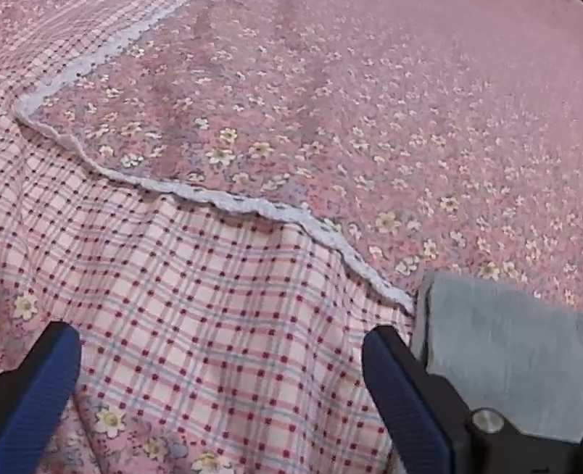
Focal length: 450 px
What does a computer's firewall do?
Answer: A firewall monitors network traffic and blocks connections that its rules don't allow.
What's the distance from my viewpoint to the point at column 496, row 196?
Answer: 9.7 in
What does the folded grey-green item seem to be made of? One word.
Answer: Fabric
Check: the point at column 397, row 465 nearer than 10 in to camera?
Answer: Yes
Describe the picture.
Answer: A folded grey-green cloth lies on a pink floral and checked bedspread with pale lace trim, with two dark gripper fingers in the foreground.
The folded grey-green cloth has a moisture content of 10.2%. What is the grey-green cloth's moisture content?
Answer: The grey-green cloth's moisture content is 10.2%.
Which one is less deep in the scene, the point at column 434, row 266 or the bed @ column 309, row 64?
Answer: The point at column 434, row 266
